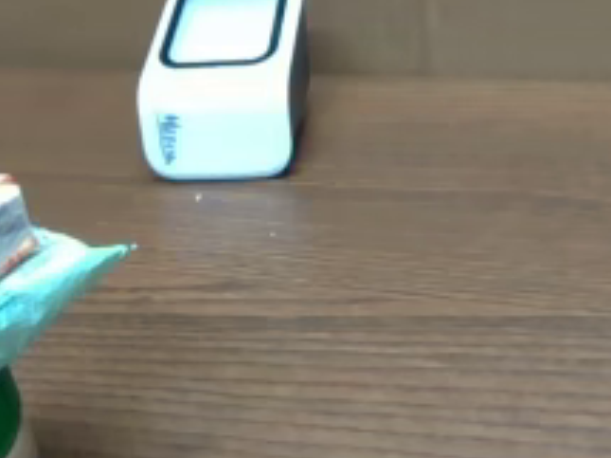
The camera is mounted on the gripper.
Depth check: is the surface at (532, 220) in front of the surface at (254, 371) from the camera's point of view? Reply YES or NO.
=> NO.
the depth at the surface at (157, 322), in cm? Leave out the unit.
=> 43.7
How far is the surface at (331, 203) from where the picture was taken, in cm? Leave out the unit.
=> 50.9
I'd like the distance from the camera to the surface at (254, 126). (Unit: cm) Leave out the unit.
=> 52.2
